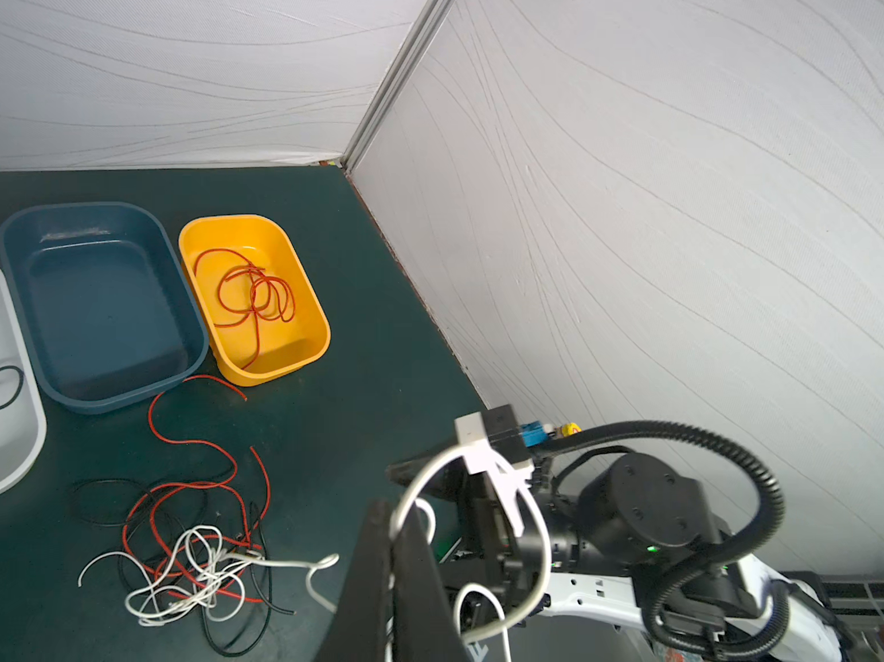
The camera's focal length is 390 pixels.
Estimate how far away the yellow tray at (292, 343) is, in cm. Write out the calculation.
True span ≈ 24.4 cm
Edge pixels: (225, 216), (284, 374)
Span in the image = √((284 − 225)² + (374 − 216)²) = 169 px
Depth = focal length × true span ÷ span in the image = 390 × 24.4 ÷ 169 = 56.3 cm
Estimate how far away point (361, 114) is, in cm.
83.6
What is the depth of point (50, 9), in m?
0.420
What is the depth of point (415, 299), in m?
0.815
